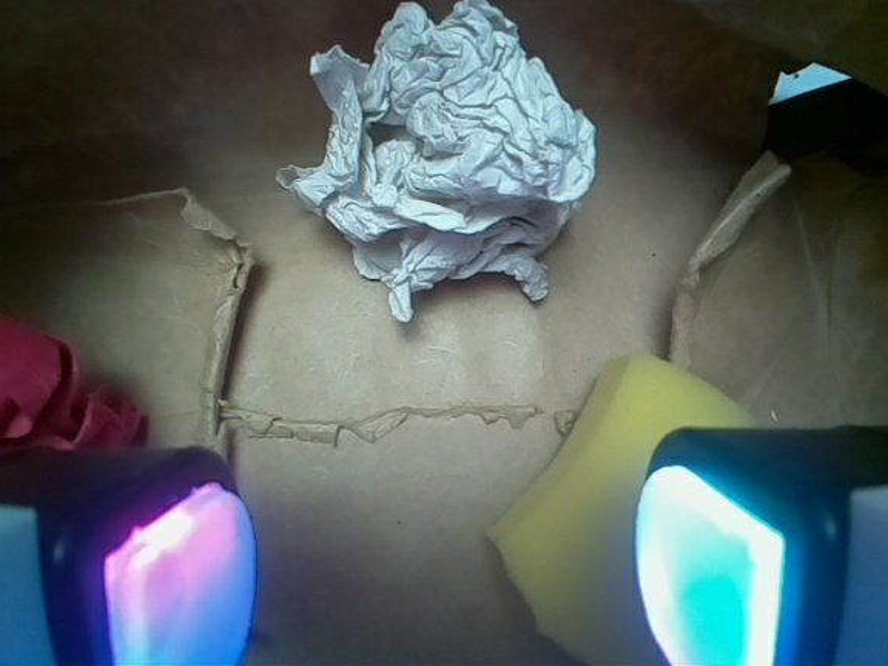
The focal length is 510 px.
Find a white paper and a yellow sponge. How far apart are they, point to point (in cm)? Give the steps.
White paper: at (450, 134), depth ≈ 9.2 cm
Yellow sponge: at (594, 518), depth ≈ 8.9 cm
Gap across the image ≈ 7.4 cm
Depth gap = 9.2 − 8.9 = 0.3 cm
Distance = √(gap across the image² + depth gap²) = √(7.4² + 0.3²) = 7.4 cm
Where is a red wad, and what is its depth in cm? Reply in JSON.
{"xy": [23, 390], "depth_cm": 8.4}
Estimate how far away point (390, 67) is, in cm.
9.5
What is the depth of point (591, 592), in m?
0.086
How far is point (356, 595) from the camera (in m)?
0.111
